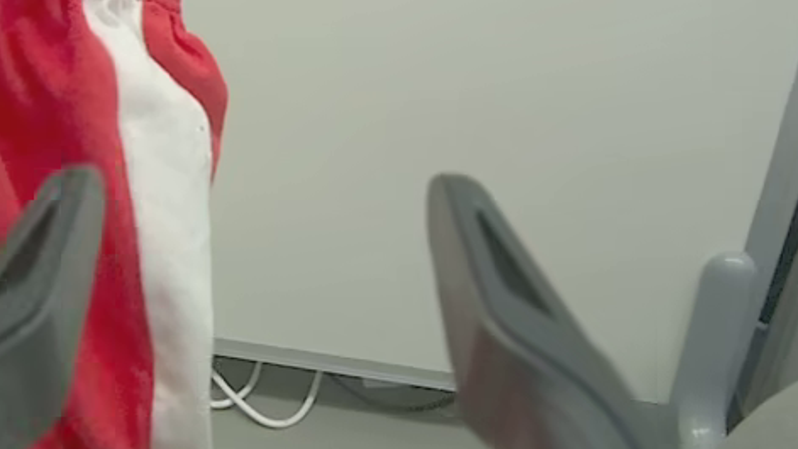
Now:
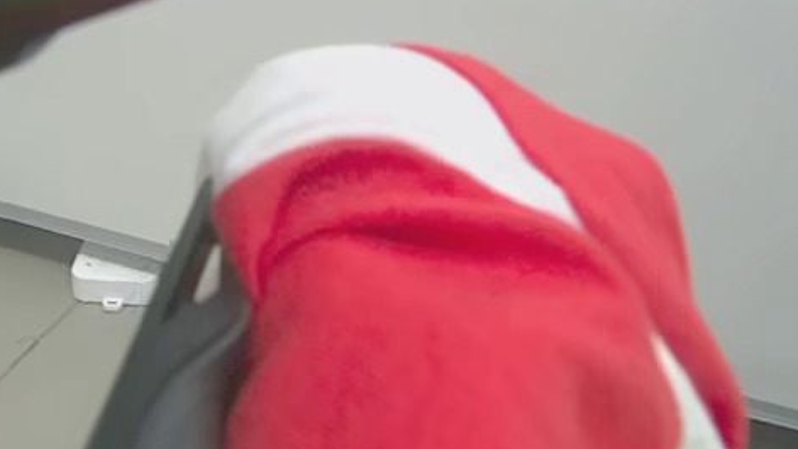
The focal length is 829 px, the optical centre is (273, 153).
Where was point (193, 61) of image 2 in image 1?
hidden
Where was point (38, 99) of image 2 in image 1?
out of view
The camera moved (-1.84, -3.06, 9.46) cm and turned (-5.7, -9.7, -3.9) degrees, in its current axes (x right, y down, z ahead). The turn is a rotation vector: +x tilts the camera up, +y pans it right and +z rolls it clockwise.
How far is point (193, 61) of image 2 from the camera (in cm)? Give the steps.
In image 1: hidden, so can't triangulate
Depth: about 68.3 cm
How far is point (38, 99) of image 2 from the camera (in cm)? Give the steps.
In image 1: out of view, so can't triangulate
Depth: about 77.2 cm
